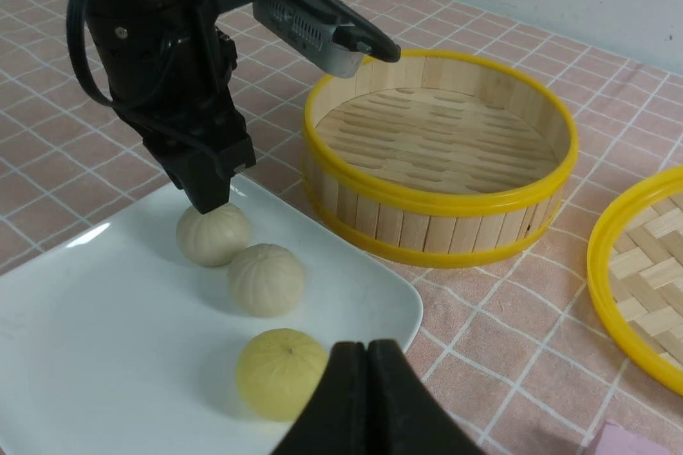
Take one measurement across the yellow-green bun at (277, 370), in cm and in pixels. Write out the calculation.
Physical size: about 5.3 cm
Edges: (255, 412), (299, 331)
Size in the image = sqrt((299 - 255)^2 + (412 - 331)^2) = 92 px
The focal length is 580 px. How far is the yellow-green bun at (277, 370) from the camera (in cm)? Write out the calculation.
Distance = focal length * physical size / size in the image = 580 * 5.3 / 92 = 33.4 cm
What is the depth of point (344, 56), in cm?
30.6
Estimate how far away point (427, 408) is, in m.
0.087
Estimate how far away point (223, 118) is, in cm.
31.7
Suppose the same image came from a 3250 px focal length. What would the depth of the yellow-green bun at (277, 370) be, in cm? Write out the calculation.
Distance = focal length * physical size / size in the image = 3250 * 5.3 / 92 = 187.2 cm
